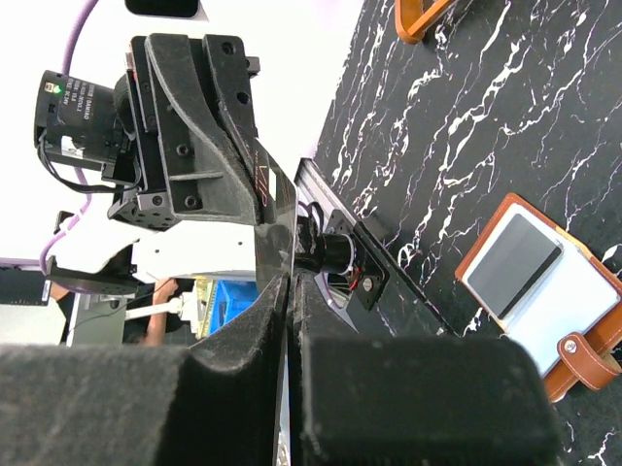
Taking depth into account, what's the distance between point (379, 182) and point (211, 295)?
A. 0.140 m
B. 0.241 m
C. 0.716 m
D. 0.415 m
C
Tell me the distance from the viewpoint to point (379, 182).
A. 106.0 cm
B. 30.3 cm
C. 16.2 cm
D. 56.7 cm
D
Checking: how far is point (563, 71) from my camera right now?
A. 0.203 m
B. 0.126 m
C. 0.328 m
C
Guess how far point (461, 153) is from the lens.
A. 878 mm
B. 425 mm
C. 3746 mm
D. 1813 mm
B
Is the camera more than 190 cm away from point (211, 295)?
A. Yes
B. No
B
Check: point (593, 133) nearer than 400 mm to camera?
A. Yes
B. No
A
